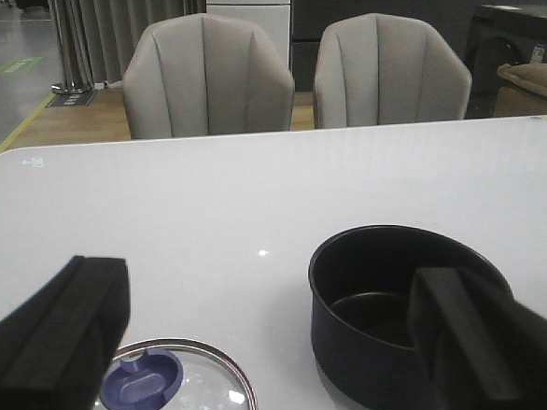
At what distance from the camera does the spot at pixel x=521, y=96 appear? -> 174.7 centimetres
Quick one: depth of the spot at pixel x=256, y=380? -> 41.5 centimetres
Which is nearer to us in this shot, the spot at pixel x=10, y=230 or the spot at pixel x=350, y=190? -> The spot at pixel x=10, y=230
